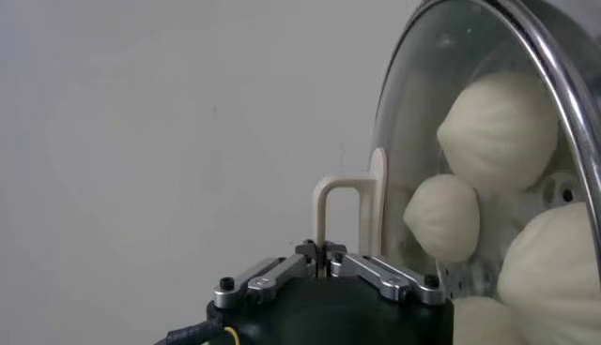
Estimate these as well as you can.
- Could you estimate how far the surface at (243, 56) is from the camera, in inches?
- The surface at (243, 56) sits about 20.8 in away.
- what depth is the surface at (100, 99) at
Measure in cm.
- Looks like 53.5 cm.
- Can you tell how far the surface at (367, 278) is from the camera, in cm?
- Maybe 17.2 cm.
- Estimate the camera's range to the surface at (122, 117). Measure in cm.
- 53.4 cm or so.
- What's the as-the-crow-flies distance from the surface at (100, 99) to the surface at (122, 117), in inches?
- Just about 2.0 in.
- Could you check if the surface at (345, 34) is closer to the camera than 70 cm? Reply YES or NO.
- YES
